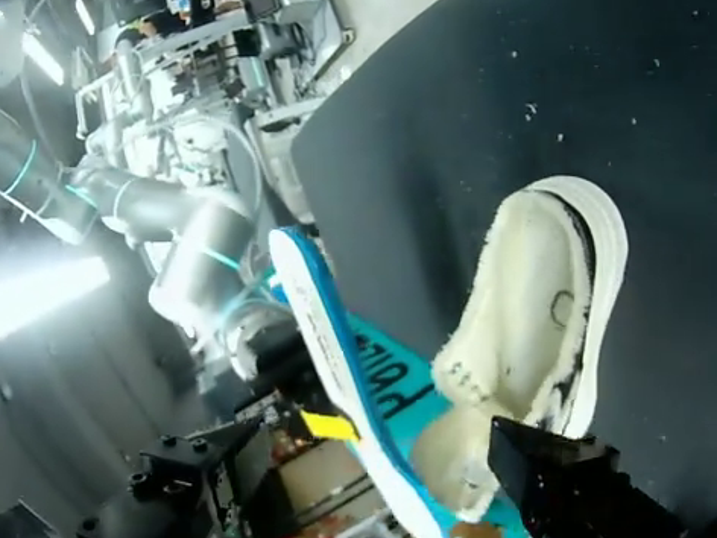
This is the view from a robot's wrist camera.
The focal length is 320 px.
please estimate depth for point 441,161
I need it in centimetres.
26 cm.

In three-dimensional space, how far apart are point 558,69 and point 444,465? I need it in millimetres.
262 mm.

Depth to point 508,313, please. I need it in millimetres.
216 mm.

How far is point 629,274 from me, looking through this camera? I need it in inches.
5 in.

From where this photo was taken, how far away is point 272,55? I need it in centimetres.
184 cm.

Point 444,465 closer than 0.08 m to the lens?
No.

